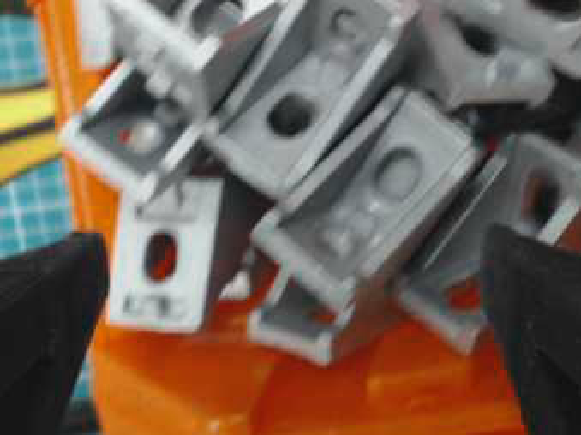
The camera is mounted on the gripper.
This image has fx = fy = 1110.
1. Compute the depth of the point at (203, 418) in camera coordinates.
About 7.2 inches.
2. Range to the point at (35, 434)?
About 5.1 inches.
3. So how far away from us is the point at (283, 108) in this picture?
About 7.5 inches.
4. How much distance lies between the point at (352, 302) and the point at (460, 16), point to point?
About 2.0 inches.
